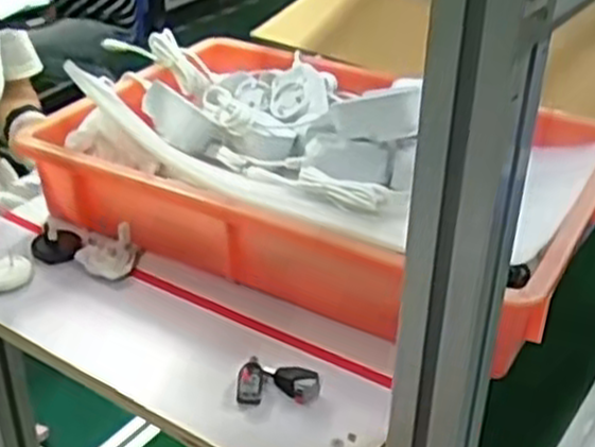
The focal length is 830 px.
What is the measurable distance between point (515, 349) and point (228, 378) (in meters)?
0.19

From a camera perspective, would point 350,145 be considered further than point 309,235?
Yes

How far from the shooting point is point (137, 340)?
565 mm

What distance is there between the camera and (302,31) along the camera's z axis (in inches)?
39.95

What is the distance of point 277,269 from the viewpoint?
0.58m

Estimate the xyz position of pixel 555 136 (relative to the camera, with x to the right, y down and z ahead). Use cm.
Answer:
(21.7, -7.3, 70.0)

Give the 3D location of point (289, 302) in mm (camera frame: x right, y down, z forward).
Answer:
(-6, 57, 602)

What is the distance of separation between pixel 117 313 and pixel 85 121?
0.581 feet

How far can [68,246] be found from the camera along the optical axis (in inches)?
25.34

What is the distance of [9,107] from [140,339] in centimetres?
75.6

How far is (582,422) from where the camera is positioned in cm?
102.1

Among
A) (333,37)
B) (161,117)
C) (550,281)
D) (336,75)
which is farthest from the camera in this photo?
(333,37)

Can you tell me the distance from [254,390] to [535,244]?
34.9 centimetres

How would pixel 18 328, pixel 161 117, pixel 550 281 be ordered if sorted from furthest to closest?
pixel 161 117 → pixel 18 328 → pixel 550 281

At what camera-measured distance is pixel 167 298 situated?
60.9 cm

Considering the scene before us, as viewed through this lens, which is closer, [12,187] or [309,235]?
[309,235]

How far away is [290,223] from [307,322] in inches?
3.19

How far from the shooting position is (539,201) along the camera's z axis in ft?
2.37

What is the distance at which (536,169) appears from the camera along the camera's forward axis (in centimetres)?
71.0

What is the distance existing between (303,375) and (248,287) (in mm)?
109

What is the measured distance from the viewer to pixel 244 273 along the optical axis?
605mm

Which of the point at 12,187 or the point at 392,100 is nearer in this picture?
the point at 392,100

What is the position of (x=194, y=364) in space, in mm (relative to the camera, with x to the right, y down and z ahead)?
(-68, 93, 542)
